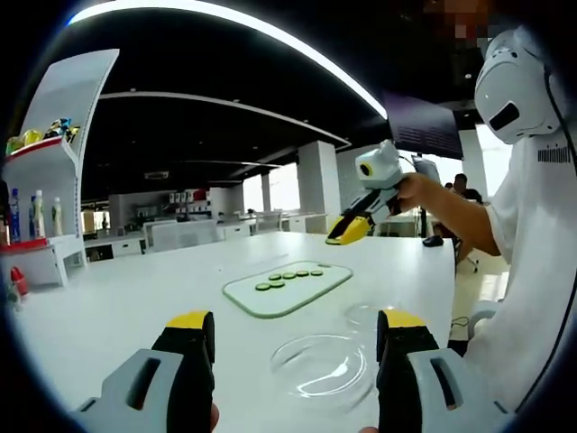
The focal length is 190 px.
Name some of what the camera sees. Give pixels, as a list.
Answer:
- thin dark cable [566,132]
- white short-sleeved shirt [532,271]

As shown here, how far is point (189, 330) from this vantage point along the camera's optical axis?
75mm

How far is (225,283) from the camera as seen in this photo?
0.440 m

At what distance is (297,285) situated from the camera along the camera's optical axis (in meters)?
0.403

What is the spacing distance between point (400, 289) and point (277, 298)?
0.248 m

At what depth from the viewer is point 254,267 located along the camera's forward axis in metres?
0.574

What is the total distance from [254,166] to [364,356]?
5909mm

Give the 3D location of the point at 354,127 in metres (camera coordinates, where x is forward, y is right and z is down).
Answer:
(4.082, 1.467, -2.247)

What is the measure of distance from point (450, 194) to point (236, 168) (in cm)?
590.5

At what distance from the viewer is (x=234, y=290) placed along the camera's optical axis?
389 millimetres

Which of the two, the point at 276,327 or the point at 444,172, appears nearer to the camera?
the point at 276,327

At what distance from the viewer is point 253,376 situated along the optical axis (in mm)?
152

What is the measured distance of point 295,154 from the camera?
554.1 centimetres

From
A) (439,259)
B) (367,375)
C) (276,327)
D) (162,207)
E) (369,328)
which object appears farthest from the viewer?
(162,207)

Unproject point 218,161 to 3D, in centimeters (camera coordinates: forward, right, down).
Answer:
(503.8, -219.0, -168.7)

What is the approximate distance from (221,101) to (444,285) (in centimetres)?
312.5

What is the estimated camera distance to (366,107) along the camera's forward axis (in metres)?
3.164

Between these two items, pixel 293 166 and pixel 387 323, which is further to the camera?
pixel 293 166
